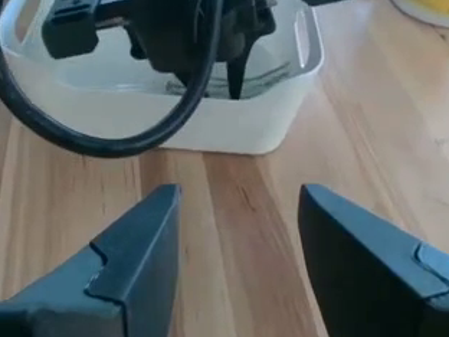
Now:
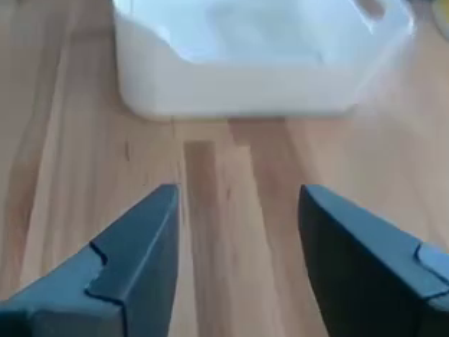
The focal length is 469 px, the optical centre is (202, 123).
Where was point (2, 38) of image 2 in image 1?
out of view
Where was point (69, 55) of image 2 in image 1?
hidden
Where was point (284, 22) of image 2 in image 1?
hidden
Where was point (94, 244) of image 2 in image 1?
on the gripper
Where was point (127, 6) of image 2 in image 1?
hidden
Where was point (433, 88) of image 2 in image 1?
[386, 65]
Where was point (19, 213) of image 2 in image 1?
out of view
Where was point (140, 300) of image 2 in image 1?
on the gripper
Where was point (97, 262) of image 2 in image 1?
on the gripper
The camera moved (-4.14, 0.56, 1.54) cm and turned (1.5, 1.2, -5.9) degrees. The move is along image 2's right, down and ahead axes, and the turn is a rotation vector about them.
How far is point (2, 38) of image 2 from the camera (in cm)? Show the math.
Same point in image 1: out of view, so can't triangulate
Estimated depth ≈ 35.0 cm
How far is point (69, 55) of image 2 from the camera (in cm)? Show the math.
Same point in image 1: hidden, so can't triangulate
Estimated depth ≈ 34.9 cm
